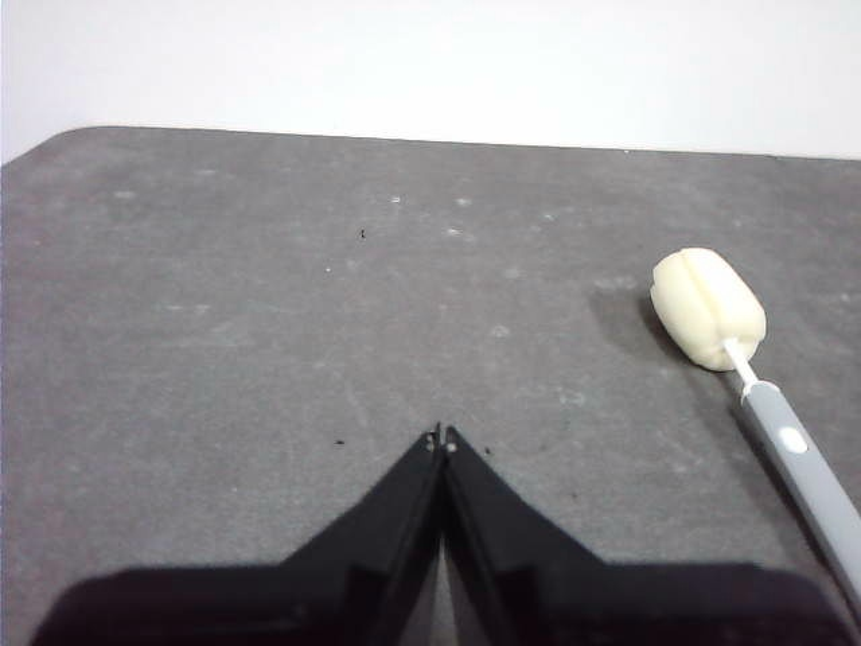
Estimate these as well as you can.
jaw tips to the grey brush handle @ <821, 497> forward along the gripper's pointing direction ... 4.1 in
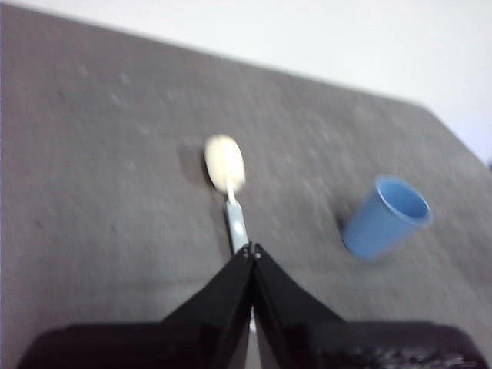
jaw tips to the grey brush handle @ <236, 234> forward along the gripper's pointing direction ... 10.5 in
